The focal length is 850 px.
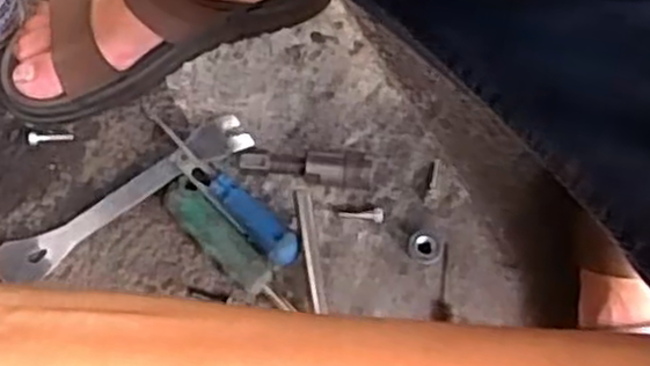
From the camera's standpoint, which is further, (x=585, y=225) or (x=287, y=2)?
(x=287, y=2)

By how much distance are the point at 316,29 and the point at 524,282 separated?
24.2 centimetres

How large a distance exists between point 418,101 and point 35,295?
0.492 m

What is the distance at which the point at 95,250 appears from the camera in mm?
588

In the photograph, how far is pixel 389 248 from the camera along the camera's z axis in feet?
1.949

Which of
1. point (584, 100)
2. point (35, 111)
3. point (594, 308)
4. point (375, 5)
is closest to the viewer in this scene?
point (584, 100)

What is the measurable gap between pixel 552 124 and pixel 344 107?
31.4 cm

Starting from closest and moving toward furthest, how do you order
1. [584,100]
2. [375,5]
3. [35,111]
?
[584,100] < [375,5] < [35,111]

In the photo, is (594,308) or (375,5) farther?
(594,308)

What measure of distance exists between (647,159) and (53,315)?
0.697ft

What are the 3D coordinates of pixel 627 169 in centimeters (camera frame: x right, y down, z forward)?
(10.6, -0.5, 30.4)

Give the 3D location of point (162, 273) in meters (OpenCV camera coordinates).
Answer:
(-0.112, 0.063, 0.585)

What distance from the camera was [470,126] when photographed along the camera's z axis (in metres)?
0.633

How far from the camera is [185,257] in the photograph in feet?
1.933

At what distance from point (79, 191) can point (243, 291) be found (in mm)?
141

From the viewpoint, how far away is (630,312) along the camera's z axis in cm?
52.4

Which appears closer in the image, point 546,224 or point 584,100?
point 584,100

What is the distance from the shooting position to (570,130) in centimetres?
32.2

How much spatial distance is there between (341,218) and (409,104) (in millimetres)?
104

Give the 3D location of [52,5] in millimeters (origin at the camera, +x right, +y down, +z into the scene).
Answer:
(-198, -129, 610)

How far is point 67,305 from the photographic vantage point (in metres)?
0.171

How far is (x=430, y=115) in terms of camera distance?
2.082 feet

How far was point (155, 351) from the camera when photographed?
16.1 centimetres
